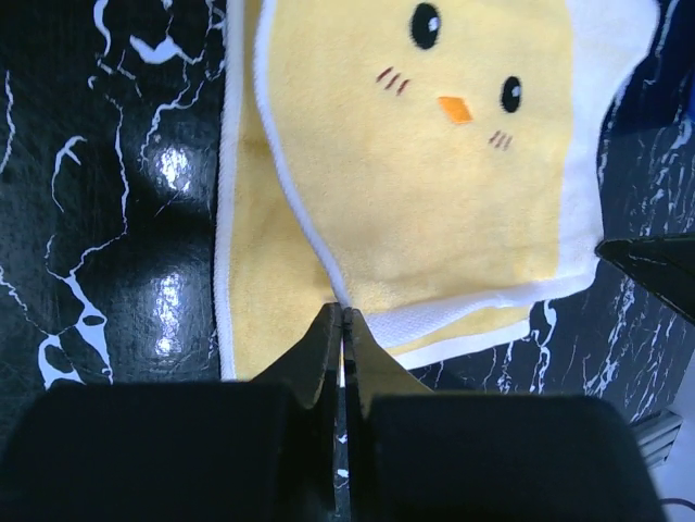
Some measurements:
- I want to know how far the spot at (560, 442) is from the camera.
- 1.2 inches
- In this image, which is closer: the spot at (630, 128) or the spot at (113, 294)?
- the spot at (113, 294)
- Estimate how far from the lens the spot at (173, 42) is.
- 6.1 inches
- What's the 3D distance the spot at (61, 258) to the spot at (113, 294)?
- 0.9 inches
